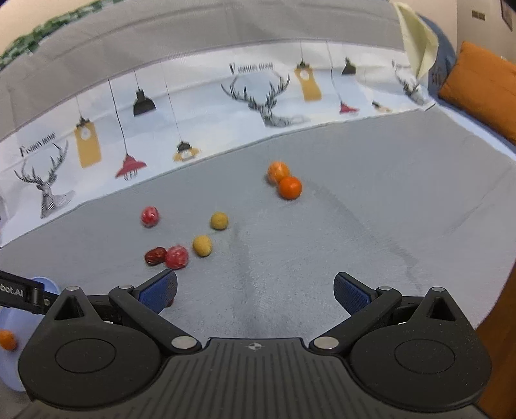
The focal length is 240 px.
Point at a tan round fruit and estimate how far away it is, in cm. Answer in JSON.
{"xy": [201, 245], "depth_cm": 30.6}
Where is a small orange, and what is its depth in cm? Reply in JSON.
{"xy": [289, 188], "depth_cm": 36.9}
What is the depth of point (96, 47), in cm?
38.5
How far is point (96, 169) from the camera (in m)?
0.48
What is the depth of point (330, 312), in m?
0.23
